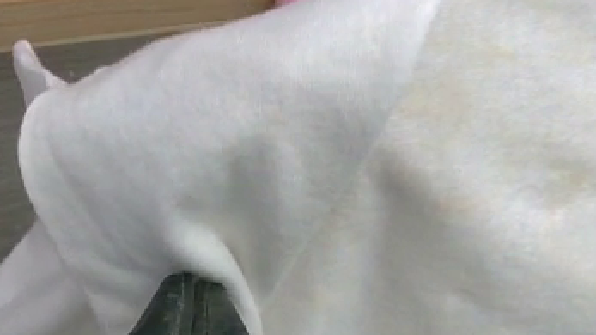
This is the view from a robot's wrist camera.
> Could you estimate how far the cloth located at [457, 179] is from the fingertips of the gripper?
6 cm
